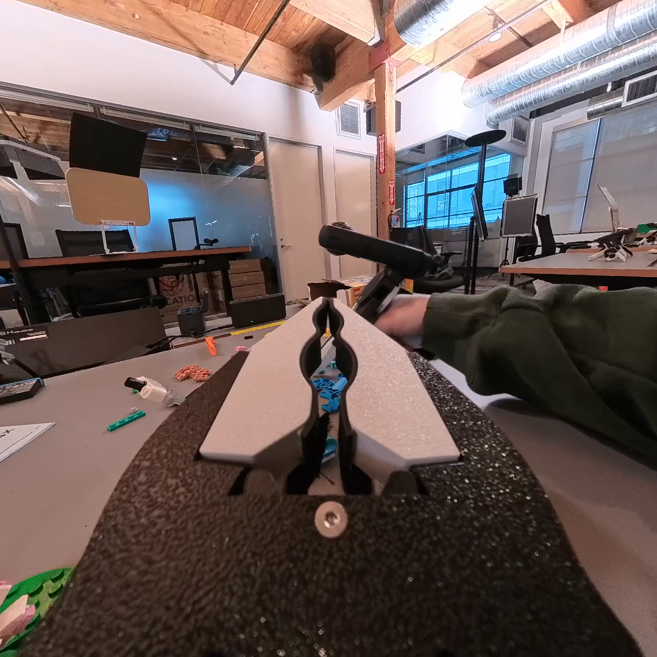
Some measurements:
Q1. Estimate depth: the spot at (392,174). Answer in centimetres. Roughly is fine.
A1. ~364 centimetres

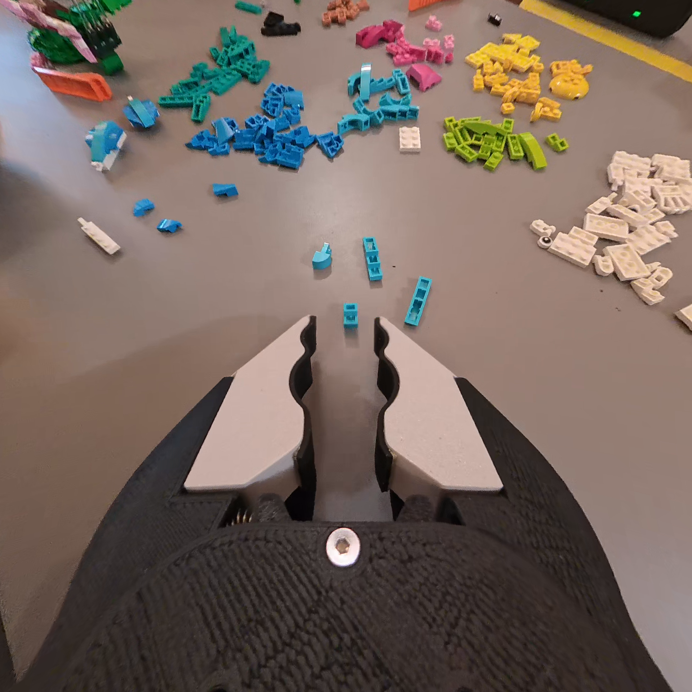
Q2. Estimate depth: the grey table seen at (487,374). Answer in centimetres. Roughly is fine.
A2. ~16 centimetres

